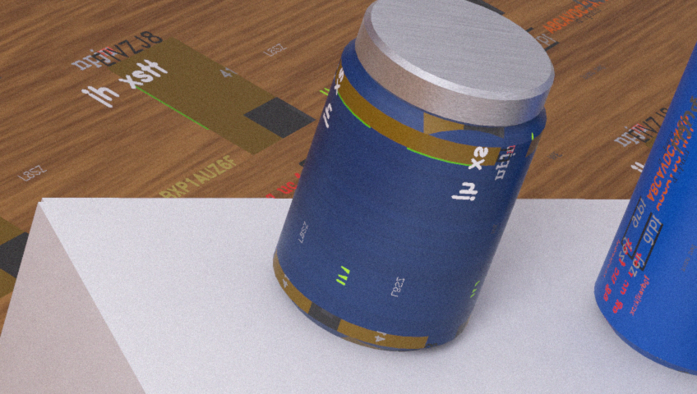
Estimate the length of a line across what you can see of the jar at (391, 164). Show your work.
Actual size ≈ 7.8 cm
Endpoints: (313, 137), (512, 207)
Size in the image = √((512 - 313)² + (207 - 137)²) = 211 px
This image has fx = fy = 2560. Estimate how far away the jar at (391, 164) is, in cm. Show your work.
Distance from the camera = focal length · actual size / size in the image = 2560 · 7.8 / 211 = 94.6 cm
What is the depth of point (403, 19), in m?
0.93
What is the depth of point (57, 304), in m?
0.96
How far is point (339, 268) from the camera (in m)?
0.94
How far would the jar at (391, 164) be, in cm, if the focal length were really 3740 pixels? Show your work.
Distance from the camera = focal length · actual size / size in the image = 3740 · 7.8 / 211 = 138.3 cm
